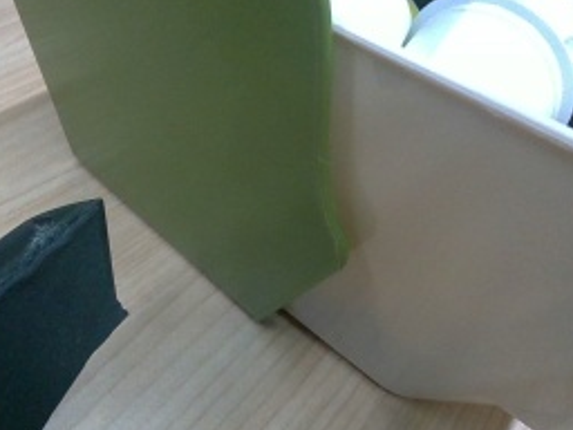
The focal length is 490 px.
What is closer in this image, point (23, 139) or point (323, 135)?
point (323, 135)

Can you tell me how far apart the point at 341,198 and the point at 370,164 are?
18 millimetres

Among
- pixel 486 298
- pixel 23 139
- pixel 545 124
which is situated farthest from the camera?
pixel 23 139

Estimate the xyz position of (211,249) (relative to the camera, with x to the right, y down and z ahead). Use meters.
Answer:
(-0.025, 0.012, 0.164)

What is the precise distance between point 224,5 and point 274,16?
0.042 ft

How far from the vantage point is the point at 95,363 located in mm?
162

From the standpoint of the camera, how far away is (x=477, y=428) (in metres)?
0.150

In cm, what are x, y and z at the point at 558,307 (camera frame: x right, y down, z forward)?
(4.0, 1.4, 7.0)

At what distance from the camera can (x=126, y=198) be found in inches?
7.82

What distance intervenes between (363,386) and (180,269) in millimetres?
79

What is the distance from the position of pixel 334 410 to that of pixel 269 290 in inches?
1.74

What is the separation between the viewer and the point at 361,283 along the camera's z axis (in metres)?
0.107

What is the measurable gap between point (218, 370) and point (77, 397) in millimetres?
44

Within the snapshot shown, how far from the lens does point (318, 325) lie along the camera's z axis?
15.8 centimetres

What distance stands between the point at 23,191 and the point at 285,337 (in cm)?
13.0

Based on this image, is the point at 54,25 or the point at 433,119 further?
the point at 54,25

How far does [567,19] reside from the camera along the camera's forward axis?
13.5 cm

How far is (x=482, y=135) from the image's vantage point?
63 millimetres

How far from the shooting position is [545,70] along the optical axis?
11.6cm

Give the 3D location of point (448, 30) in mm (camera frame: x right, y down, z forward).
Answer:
(39, -45, 115)

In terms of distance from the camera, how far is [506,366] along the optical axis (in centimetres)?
8.7

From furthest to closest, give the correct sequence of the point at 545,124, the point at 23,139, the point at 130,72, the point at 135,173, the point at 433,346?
the point at 23,139 → the point at 135,173 → the point at 130,72 → the point at 433,346 → the point at 545,124

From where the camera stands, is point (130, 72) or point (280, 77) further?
point (130, 72)
